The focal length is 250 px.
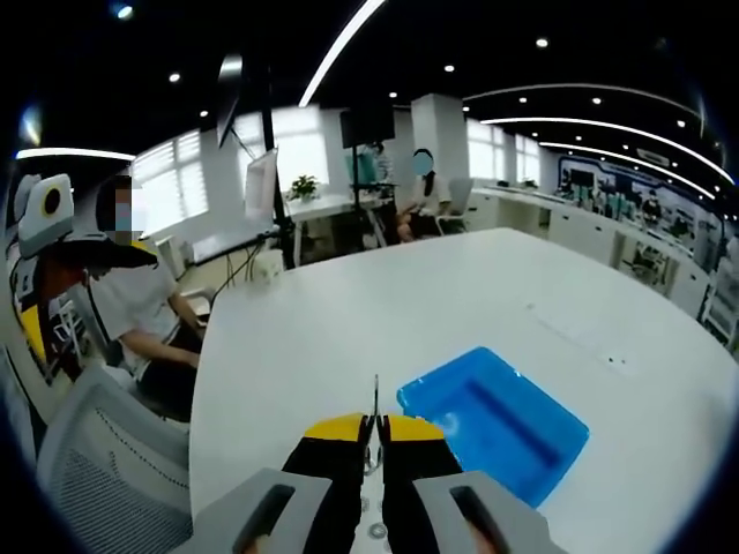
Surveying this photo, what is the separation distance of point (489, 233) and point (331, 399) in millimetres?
882

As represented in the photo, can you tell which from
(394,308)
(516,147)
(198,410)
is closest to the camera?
(198,410)

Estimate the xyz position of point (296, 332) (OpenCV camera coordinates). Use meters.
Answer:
(-0.127, 0.062, 0.394)

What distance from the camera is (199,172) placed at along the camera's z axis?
3047mm

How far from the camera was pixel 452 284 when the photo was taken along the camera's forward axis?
0.506 metres

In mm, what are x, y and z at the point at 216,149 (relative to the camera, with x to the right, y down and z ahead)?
(-2680, -2537, 3007)

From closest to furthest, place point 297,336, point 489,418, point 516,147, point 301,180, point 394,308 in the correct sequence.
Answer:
point 489,418, point 297,336, point 394,308, point 301,180, point 516,147

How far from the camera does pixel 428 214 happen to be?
6.499 feet

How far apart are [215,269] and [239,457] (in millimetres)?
3797

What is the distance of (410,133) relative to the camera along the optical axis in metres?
4.003

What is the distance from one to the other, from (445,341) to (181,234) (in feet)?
15.682

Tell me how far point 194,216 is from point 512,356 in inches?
186.82

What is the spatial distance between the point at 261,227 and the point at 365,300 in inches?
16.61

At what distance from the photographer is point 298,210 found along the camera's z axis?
203.7cm

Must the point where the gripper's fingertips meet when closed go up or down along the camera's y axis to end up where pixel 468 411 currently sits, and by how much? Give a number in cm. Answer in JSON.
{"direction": "down", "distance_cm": 6.5}

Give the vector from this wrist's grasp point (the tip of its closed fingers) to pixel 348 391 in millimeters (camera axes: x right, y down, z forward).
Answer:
(-33, 54, 154)

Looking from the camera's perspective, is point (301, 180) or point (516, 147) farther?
point (516, 147)

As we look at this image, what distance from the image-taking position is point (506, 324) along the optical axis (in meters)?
0.364

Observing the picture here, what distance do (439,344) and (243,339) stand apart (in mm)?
326

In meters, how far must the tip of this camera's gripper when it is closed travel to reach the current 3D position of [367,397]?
0.156

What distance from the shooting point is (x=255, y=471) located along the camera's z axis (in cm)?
17.9

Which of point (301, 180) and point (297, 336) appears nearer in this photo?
point (297, 336)

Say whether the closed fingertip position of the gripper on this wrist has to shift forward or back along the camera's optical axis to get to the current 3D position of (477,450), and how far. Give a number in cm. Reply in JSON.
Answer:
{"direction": "forward", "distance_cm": 6.3}

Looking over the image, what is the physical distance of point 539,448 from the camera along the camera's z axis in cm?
16.8

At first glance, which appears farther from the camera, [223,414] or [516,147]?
[516,147]

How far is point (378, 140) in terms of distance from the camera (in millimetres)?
1483

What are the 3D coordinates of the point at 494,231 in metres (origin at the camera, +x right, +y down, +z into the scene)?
(0.515, -0.272, 0.906)
